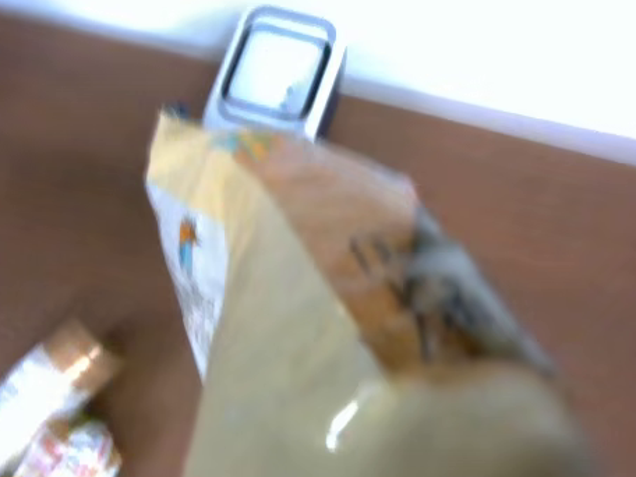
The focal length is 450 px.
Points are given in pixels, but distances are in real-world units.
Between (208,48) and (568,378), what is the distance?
44.0cm

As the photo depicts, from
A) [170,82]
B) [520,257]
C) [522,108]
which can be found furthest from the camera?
[170,82]

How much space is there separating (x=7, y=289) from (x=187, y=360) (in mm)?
158

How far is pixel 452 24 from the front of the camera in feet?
1.19

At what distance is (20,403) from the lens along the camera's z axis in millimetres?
268

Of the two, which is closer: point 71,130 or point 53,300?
point 53,300

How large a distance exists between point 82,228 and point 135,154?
0.271ft

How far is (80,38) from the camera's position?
18.76 inches

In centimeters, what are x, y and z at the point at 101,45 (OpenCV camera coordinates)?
(-23.1, -20.6, 47.2)

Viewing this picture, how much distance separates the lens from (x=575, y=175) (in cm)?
40.8

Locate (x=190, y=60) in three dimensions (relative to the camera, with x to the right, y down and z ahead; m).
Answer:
(-0.132, -0.184, 0.463)

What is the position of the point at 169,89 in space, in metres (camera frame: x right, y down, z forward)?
(-0.148, -0.148, 0.445)

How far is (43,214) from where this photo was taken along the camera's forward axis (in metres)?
0.38

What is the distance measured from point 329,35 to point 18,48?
34.9 centimetres

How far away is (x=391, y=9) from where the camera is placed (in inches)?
14.48

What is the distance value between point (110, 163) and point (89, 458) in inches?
9.79

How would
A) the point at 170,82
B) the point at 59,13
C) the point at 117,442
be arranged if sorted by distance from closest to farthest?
the point at 117,442
the point at 170,82
the point at 59,13

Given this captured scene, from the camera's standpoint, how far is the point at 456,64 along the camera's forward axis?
15.62 inches

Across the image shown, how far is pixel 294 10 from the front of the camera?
37.1cm

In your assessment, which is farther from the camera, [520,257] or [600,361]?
[520,257]

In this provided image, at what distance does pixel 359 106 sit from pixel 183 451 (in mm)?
330

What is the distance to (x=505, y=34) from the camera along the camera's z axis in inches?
14.06

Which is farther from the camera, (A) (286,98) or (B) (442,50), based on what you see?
(B) (442,50)
